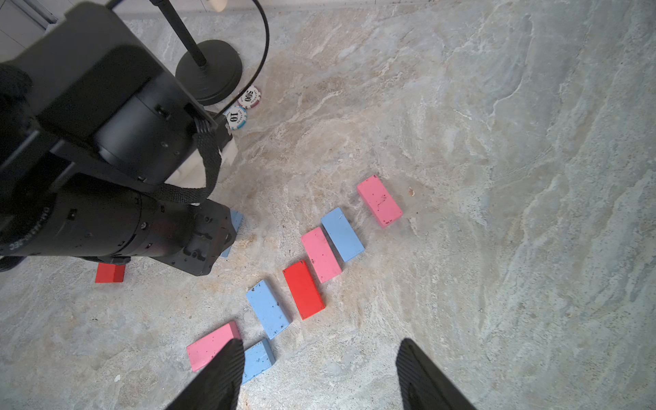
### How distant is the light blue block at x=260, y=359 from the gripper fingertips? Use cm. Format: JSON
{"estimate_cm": 21.0}

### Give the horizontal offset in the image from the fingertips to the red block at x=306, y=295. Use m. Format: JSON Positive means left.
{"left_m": 0.016}

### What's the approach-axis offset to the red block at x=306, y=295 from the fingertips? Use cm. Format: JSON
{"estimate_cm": 14.4}

